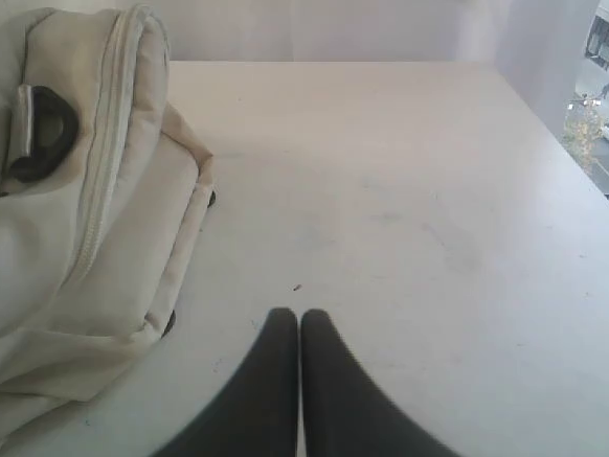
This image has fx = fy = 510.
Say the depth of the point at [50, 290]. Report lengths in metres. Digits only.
0.206

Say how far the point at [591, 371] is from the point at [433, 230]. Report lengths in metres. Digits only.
0.145

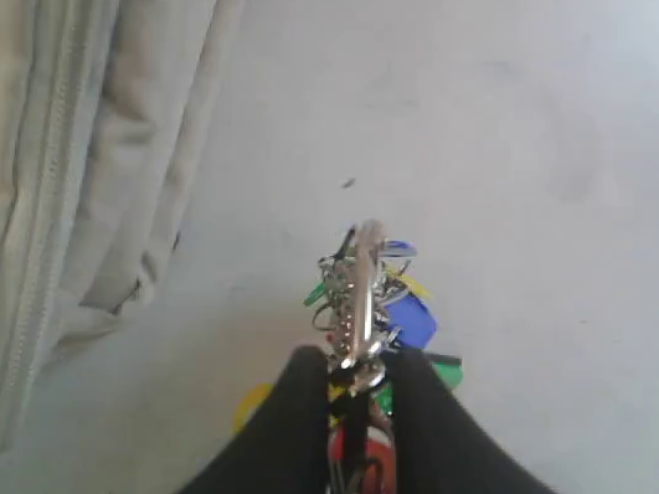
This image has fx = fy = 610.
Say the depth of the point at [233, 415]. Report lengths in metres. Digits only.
0.291

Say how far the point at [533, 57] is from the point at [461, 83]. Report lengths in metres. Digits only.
0.046

